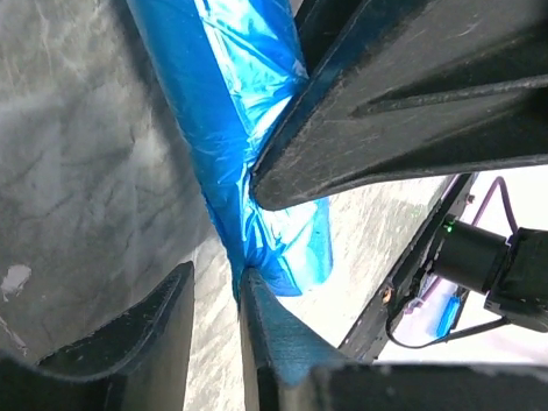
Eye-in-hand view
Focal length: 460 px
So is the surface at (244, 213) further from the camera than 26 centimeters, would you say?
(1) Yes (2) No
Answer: (2)
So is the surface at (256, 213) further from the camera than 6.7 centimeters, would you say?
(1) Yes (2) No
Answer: (1)
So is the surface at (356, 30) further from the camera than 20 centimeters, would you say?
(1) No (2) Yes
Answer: (1)
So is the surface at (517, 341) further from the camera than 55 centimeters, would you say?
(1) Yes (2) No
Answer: (1)
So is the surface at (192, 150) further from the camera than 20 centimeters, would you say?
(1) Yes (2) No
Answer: (2)
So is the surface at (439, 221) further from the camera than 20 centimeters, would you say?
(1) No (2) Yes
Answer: (2)
